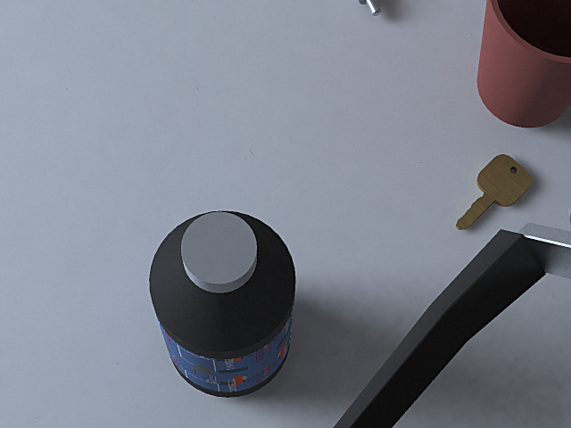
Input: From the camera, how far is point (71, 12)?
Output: Looks like 67.0 cm.
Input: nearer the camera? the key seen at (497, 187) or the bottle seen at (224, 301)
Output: Should be the bottle.
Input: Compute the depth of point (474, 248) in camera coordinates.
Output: Its depth is about 62.8 cm.
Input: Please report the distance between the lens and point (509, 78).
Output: It's about 59.7 cm away.
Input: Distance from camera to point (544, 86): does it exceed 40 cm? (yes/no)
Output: yes
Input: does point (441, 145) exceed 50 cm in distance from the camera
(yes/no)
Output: yes
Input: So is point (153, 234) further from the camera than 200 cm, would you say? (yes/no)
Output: no
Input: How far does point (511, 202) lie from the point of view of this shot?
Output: Roughly 63.3 cm.
